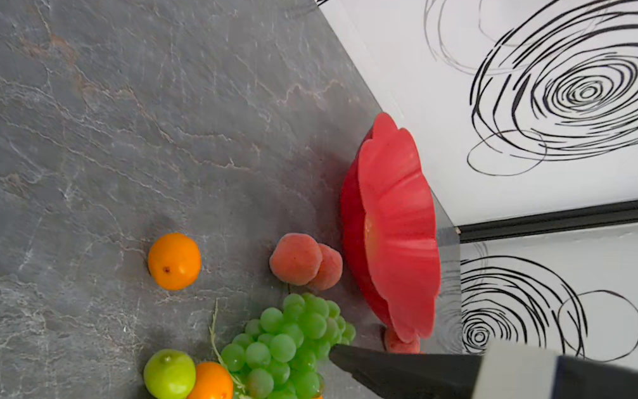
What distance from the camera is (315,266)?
35.7 centimetres

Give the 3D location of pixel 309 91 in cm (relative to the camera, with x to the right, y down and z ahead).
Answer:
(-1.5, -10.9, 48.8)

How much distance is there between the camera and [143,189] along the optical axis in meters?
0.261

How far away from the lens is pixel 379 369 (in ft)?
0.776

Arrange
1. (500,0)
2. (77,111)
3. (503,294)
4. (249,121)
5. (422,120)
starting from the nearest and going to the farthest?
(77,111) → (249,121) → (500,0) → (422,120) → (503,294)

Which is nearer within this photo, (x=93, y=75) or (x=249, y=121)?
(x=93, y=75)

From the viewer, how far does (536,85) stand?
2.312ft

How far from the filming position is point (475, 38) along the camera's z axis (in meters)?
0.644

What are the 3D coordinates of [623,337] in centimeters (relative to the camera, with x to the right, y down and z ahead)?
(50.7, 22.8, 82.7)

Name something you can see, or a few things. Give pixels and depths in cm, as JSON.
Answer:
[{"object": "red bowl", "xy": [393, 229], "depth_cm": 62.0}]

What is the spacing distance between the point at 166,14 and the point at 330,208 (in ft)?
0.830

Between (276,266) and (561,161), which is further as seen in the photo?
(561,161)

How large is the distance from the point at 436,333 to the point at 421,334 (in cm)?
22.1

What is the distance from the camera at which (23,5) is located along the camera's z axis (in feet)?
0.698

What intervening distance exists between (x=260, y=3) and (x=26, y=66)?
0.263 metres

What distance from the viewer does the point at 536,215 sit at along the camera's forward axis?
966mm

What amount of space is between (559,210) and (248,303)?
0.804m

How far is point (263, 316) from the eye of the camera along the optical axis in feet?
1.028
